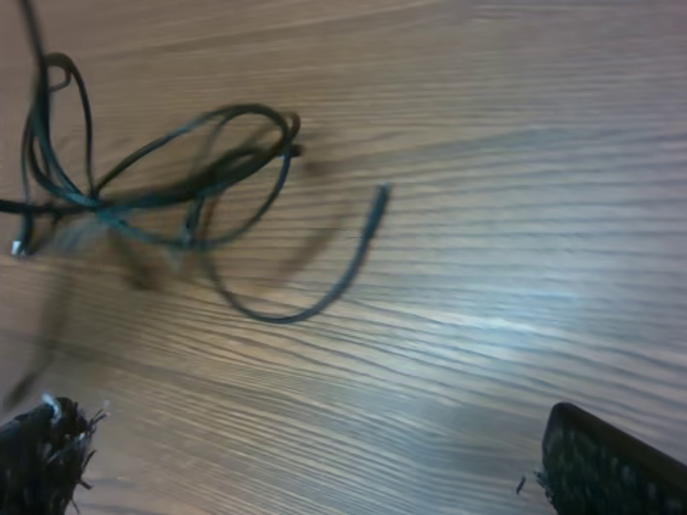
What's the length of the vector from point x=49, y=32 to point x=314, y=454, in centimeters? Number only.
52.0
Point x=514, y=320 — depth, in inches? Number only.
11.0
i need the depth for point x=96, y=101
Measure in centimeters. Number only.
44.1
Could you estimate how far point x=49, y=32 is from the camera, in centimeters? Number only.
49.1
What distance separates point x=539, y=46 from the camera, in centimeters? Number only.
30.6
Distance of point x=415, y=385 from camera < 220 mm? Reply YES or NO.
NO
